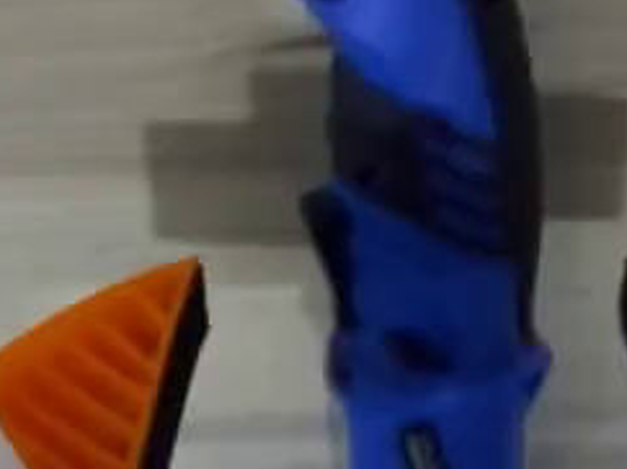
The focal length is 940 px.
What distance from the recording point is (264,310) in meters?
0.270

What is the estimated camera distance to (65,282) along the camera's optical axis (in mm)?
269

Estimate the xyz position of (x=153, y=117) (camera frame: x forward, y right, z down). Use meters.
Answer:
(0.247, -0.040, -0.030)

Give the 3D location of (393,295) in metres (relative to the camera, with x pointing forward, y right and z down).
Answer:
(0.223, 0.019, 0.014)

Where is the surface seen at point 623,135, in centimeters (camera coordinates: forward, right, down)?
(24.1, 8.1, -2.6)

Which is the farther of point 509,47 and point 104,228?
point 104,228

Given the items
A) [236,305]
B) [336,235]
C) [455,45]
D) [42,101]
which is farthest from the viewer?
[236,305]

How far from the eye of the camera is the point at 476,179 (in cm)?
20.9

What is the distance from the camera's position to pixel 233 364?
0.913 ft

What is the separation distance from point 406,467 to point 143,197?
9.9 centimetres

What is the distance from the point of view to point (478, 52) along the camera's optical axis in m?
0.200

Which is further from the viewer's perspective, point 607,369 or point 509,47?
point 607,369

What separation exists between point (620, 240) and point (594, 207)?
0.043 feet

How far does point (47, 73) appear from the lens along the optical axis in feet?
0.800

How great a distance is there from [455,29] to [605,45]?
0.055 m

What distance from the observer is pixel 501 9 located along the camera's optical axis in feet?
0.661

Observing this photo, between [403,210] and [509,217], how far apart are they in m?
0.024

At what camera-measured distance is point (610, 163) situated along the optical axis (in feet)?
0.801

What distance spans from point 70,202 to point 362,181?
0.087 meters

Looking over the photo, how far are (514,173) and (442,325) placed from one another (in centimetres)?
4.0

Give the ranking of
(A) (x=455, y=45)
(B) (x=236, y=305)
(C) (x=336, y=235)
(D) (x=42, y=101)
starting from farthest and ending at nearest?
1. (B) (x=236, y=305)
2. (D) (x=42, y=101)
3. (C) (x=336, y=235)
4. (A) (x=455, y=45)

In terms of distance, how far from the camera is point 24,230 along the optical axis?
263mm

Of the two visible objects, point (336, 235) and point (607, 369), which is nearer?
point (336, 235)
